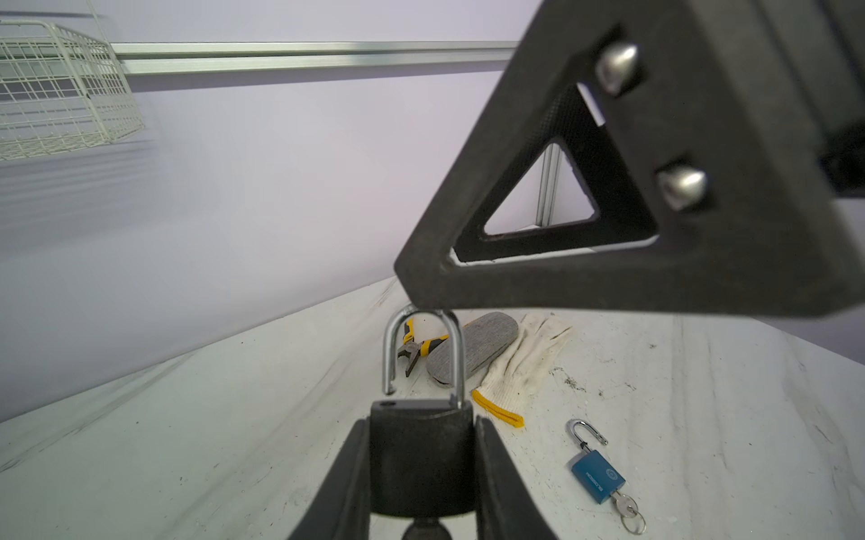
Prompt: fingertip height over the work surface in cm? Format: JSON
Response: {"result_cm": 25.7}

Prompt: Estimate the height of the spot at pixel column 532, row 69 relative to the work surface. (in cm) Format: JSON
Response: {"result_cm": 34.9}

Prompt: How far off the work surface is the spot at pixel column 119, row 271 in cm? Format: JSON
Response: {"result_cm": 14.1}

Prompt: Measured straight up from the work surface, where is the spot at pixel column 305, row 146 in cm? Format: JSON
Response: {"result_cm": 26.4}

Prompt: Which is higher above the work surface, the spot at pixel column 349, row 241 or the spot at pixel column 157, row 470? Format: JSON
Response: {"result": "spot at pixel column 349, row 241"}

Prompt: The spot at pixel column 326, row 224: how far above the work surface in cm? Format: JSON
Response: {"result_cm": 13.3}

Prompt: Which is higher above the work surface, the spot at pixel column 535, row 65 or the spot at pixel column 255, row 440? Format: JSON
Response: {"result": "spot at pixel column 535, row 65"}

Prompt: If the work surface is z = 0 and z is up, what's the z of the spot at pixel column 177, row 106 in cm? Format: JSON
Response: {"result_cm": 33.3}

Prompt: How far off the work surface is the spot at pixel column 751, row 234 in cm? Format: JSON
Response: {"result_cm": 32.8}

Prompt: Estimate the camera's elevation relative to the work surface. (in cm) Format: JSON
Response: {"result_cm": 34.9}

